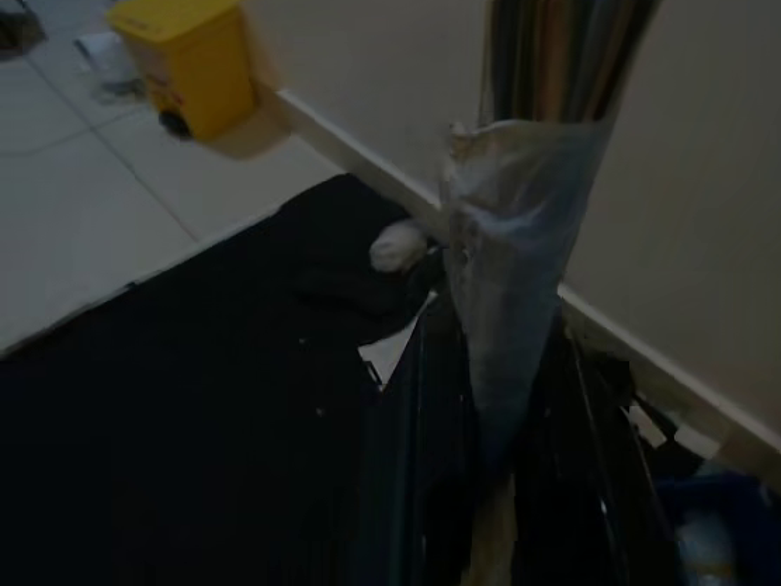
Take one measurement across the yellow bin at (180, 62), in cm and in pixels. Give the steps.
Physical size ≈ 20.0 cm
Opposite edges: (146, 81), (242, 29)
Apparent size = sqrt((242 - 146)^2 + (81 - 29)^2) = 109 px
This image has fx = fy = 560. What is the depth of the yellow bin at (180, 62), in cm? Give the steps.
Depth = focal length * physical size / apparent size = 560 * 20.0 / 109 = 102.8 cm
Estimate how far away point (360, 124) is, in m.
0.95
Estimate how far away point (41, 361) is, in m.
0.78
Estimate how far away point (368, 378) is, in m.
0.78
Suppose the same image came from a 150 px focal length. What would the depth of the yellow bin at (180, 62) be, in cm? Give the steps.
Depth = focal length * physical size / apparent size = 150 * 20.0 / 109 = 27.5 cm
